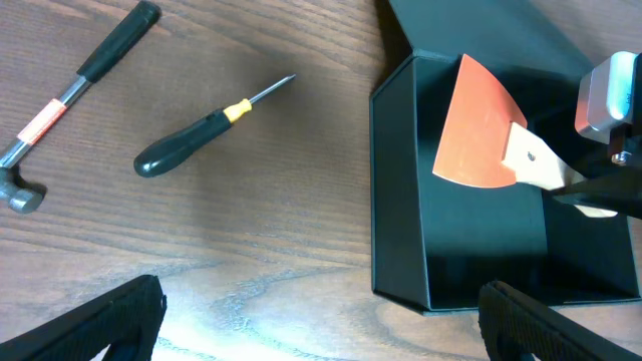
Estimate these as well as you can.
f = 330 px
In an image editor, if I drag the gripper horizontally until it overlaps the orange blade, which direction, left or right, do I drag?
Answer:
Right
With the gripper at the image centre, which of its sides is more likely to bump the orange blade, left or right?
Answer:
Right
